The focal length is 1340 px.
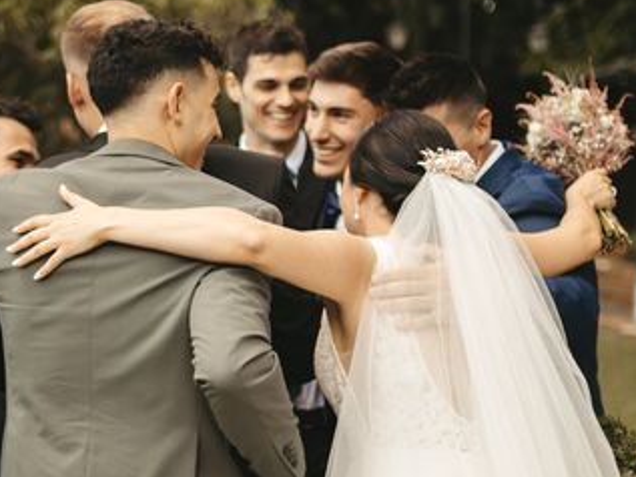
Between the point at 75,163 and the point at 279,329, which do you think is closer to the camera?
the point at 75,163

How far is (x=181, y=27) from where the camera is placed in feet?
9.28

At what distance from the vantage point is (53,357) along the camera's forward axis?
8.69 ft

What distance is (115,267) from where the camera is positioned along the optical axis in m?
2.65

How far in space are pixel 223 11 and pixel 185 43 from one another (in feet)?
20.5

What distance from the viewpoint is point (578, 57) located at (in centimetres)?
1557

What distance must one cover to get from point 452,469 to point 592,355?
0.92 m

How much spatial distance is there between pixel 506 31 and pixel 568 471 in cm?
2018

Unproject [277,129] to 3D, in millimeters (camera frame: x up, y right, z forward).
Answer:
(374, -138, 4628)

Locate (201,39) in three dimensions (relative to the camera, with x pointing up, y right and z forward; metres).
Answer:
(0.42, -0.24, 2.83)

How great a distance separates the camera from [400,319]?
9.93 ft

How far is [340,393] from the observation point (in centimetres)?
314

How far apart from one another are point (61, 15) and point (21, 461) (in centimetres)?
583

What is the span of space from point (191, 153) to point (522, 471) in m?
0.99

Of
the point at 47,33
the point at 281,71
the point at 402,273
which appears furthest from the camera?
the point at 47,33

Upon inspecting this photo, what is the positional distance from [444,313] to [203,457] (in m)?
0.67

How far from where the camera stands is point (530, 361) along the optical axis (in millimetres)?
2981

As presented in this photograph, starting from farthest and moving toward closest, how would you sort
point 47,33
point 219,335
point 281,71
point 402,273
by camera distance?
point 47,33 → point 281,71 → point 402,273 → point 219,335

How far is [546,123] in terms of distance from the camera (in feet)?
12.0

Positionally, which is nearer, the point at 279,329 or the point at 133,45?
the point at 133,45

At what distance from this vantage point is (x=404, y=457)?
9.84 feet

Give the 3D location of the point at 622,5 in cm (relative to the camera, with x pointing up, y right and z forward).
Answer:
(251, 327, 1467)

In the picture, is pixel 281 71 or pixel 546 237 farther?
pixel 281 71
